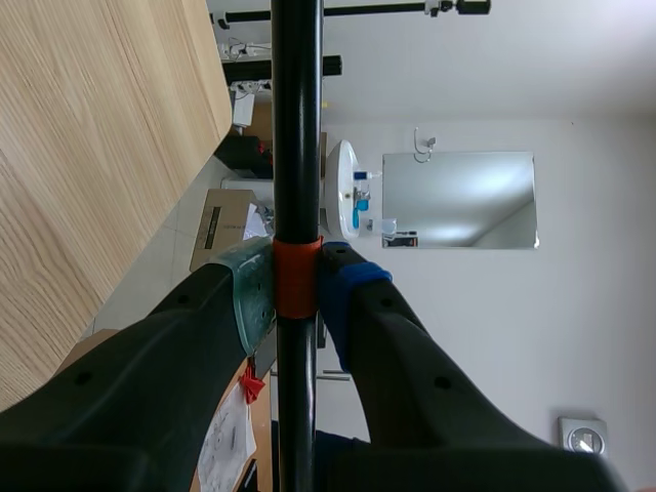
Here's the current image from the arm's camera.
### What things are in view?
In view are a black rod with an orange band, gripper fingers, a wooden surface, a cardboard box, a white sink, a mirror and a wall-mounted dial.

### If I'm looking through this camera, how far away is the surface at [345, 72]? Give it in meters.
2.03

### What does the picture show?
A gripper's two dark fingers close around a banded black rod in a room with a wooden surface, a sink and a mirror, seen sideways.

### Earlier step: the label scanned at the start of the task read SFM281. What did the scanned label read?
The scanned label read SFM281.

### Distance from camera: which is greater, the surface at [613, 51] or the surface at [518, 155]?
surface at [518, 155]

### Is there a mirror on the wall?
Yes, a rectangular mirror is on the wall.

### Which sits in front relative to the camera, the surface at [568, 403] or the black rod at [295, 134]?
black rod at [295, 134]

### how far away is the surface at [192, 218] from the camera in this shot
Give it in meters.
2.00

